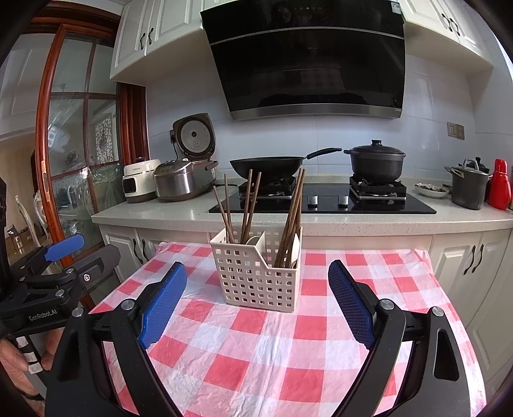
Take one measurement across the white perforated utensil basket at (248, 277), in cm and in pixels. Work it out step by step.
Actual span: about 15.7 cm
Edge pixels: (254, 307), (256, 226)
Apparent span = sqrt((256 - 254)^2 + (307 - 226)^2) = 81 px
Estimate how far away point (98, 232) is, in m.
1.000
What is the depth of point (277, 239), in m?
0.375
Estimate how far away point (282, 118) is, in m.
0.984
